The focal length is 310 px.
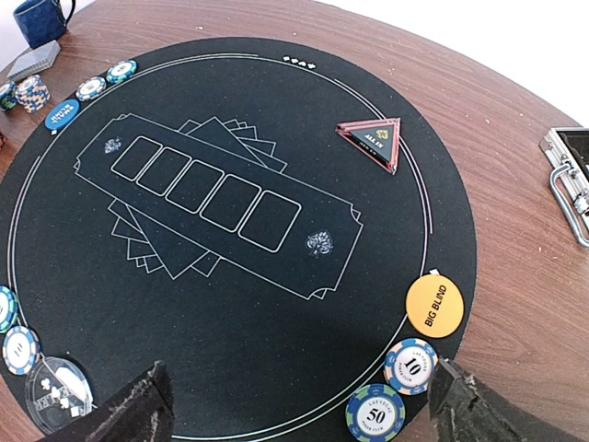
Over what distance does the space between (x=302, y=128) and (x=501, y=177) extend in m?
0.22

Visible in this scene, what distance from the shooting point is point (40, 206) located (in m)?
0.23

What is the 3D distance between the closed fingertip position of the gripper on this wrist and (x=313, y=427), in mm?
112

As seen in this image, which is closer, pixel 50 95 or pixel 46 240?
pixel 46 240

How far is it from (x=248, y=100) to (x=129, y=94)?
14.4 centimetres

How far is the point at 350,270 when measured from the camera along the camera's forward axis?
22.4cm

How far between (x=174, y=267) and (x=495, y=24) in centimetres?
54.0

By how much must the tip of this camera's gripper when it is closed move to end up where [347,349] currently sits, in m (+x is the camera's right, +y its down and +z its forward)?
(0.031, 0.033, 0.104)

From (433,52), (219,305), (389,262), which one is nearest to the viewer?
(219,305)

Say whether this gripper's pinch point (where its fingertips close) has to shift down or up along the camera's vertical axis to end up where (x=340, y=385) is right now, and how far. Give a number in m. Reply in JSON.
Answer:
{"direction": "down", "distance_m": 0.055}

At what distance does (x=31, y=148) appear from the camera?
0.26 m

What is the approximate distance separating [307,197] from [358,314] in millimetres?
100

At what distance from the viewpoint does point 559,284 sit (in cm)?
22.9

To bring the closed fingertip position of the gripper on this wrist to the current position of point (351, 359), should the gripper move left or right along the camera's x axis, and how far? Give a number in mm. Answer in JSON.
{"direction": "right", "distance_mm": 33}

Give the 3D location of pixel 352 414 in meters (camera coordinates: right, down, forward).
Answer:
(0.034, 0.125, 0.170)

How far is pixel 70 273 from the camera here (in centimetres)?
20.2

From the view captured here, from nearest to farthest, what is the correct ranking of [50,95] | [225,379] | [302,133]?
[225,379]
[302,133]
[50,95]

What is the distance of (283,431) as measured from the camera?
0.17 metres

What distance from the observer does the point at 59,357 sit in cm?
17.0

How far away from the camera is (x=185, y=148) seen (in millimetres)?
267

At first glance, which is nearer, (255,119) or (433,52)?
(255,119)

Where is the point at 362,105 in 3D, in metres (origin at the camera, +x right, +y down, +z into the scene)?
(0.067, -0.119, 0.311)

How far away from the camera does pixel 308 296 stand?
0.21 m

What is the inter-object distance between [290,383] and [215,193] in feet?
0.51

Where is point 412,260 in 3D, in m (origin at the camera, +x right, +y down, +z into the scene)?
(0.088, 0.032, 0.231)

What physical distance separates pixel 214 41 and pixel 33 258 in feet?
1.09

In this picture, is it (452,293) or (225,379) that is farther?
(452,293)
